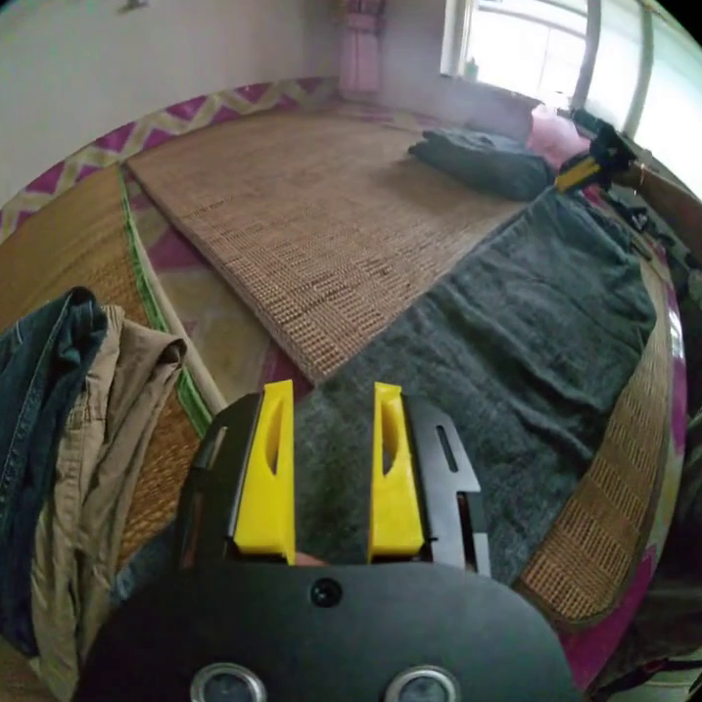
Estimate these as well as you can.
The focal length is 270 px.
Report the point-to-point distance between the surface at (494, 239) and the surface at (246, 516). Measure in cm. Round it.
53
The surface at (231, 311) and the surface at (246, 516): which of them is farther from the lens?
surface at (231, 311)
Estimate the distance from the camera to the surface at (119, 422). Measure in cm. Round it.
19
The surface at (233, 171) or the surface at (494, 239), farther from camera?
surface at (233, 171)
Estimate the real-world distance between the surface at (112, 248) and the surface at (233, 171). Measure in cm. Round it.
37
